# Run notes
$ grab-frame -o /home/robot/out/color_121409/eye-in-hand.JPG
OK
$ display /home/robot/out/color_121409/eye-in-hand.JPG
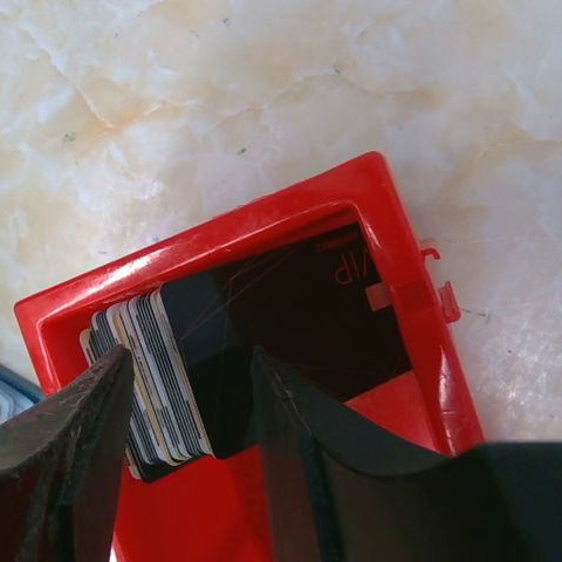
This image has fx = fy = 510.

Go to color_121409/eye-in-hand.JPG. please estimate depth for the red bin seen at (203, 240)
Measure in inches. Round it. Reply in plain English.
Estimated at 6 inches.
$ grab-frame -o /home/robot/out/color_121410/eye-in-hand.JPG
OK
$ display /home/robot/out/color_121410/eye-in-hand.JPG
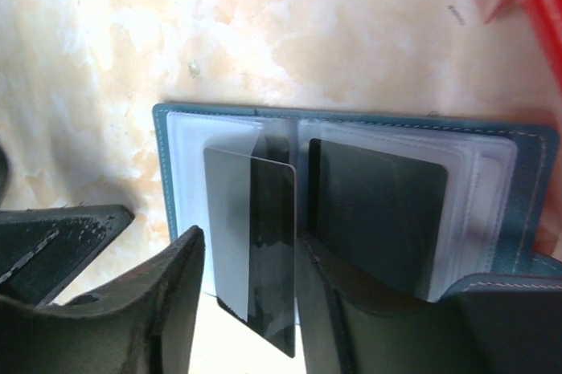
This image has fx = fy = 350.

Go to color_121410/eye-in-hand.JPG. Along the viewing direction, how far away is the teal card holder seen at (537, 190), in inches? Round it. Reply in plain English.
The depth is 4 inches.
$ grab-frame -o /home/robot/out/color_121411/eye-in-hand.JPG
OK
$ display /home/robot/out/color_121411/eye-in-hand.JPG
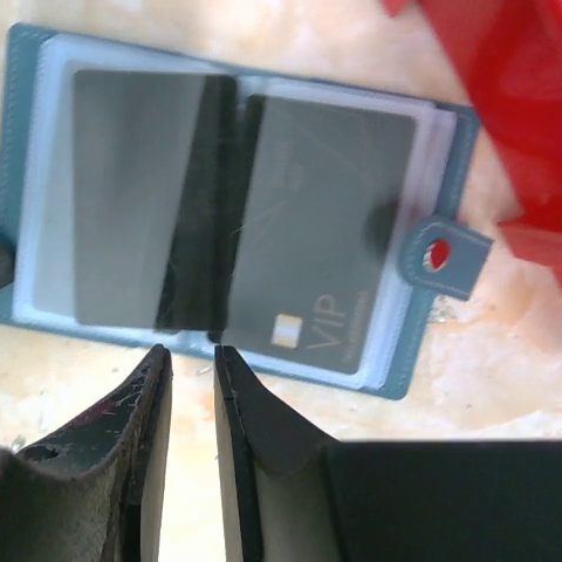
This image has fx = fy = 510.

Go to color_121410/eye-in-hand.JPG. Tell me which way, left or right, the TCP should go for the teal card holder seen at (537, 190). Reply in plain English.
For the teal card holder seen at (537, 190), it's right.
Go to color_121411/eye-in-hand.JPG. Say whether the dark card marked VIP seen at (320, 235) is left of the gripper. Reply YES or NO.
NO.
